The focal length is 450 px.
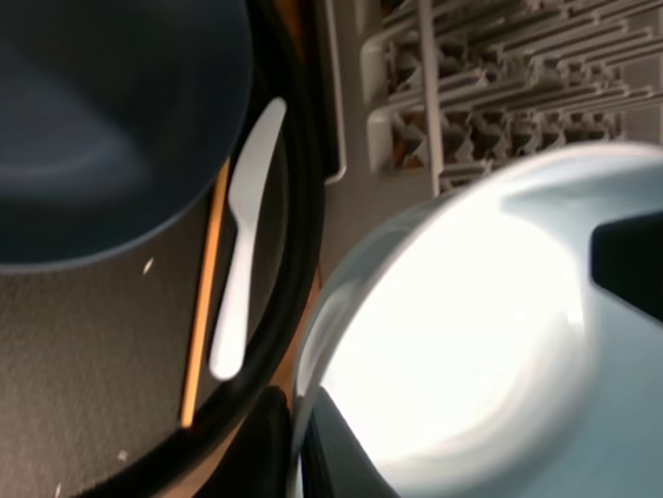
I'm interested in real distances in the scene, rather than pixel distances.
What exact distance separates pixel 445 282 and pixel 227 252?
16.2 centimetres

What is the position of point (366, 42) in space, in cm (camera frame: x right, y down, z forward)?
(2.0, -11.9, 26.1)

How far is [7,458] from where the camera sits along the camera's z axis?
0.20 meters

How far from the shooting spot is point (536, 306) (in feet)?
0.49

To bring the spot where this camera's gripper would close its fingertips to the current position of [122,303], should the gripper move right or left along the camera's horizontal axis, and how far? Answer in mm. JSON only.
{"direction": "left", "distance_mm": 104}

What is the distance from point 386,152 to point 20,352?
222 mm

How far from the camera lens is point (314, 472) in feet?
0.21

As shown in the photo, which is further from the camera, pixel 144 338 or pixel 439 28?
pixel 439 28

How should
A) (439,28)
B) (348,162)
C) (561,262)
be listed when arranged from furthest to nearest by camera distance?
(439,28) > (348,162) > (561,262)

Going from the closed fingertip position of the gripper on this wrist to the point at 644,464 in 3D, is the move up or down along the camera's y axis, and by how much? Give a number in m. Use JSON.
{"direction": "down", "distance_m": 0.031}

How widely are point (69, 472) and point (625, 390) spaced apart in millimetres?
248

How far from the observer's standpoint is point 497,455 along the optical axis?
15.1 cm

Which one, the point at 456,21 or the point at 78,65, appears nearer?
the point at 78,65

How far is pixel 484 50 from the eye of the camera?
0.40 m

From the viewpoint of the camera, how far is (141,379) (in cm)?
24.1

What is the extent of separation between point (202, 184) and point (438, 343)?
0.433ft

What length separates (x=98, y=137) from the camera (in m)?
0.22

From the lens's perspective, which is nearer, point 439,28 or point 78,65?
point 78,65

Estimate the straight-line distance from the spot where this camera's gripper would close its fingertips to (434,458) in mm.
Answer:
73

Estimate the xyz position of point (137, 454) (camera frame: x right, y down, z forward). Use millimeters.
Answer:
(-108, 114, 240)

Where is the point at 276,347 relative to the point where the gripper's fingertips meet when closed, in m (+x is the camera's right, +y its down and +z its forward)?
(-0.026, 0.028, 0.185)

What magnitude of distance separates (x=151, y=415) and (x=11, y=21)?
0.21m

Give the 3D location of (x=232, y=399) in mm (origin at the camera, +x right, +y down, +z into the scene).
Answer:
(-61, 91, 269)

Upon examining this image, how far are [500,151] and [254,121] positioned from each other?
24.3 centimetres

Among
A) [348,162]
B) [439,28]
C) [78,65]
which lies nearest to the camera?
[78,65]

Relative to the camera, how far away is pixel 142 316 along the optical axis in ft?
0.79

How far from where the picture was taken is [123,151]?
226 mm
